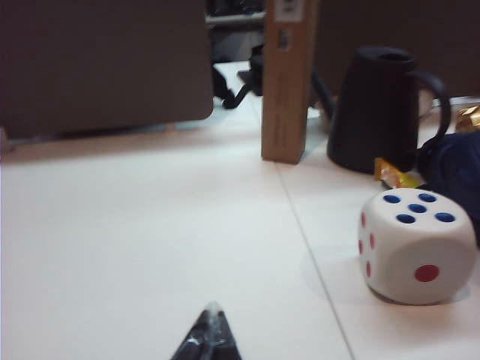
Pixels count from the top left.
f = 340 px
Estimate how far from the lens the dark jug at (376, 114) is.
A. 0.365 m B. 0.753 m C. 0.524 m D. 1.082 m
C
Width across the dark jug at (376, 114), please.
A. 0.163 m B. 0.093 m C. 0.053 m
A
